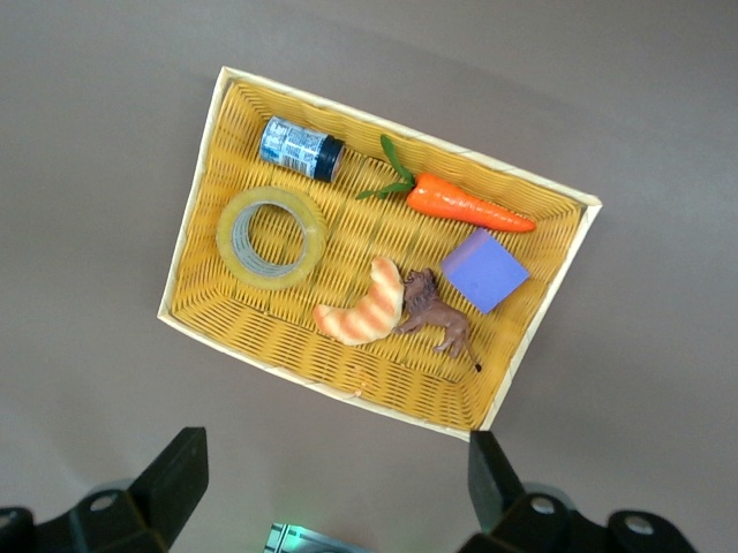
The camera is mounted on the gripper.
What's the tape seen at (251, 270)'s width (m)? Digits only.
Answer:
0.114
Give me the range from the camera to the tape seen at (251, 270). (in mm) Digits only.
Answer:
484
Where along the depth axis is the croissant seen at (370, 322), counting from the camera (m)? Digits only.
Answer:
0.496
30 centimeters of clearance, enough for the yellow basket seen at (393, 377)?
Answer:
No
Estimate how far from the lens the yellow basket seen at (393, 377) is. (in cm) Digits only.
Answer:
52.6
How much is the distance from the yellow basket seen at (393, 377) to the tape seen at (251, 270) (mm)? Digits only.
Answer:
204
